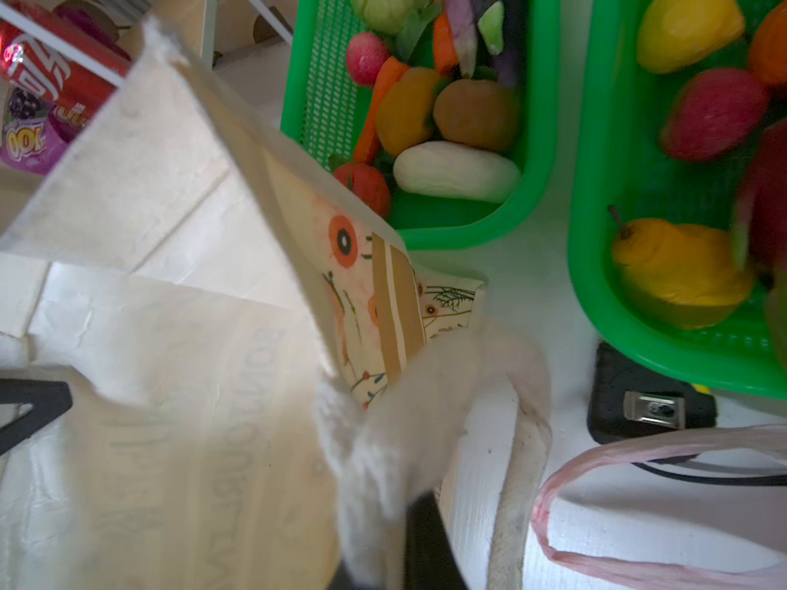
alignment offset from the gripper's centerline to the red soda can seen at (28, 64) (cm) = 29 left, 12 up
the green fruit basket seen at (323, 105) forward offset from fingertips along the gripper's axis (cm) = 37
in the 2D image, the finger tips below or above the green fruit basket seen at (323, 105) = below
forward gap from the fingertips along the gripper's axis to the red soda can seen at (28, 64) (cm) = 25
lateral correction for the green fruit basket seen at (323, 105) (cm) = 8 left
